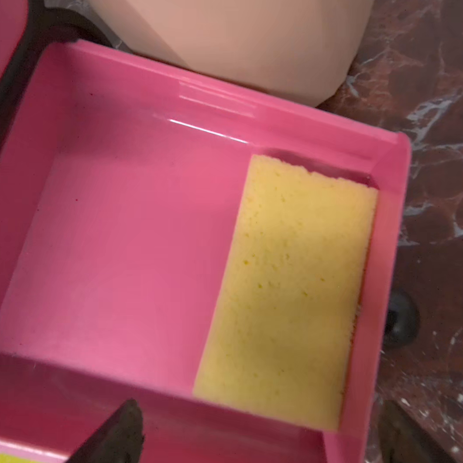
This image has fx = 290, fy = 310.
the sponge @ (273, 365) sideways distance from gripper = Right by 0.7 cm
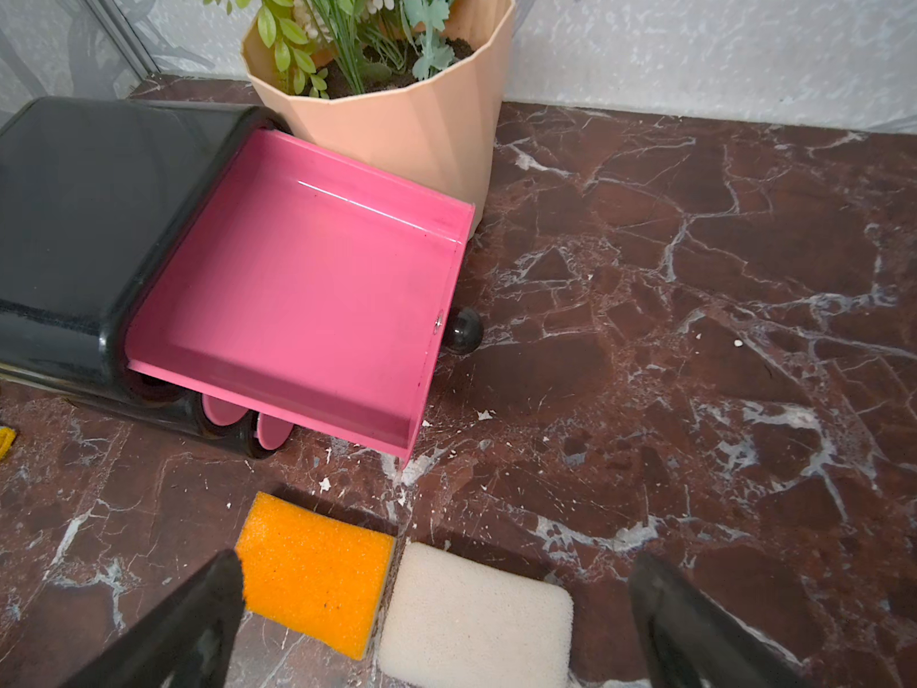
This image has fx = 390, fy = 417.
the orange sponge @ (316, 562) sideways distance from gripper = Left by 8.3 cm
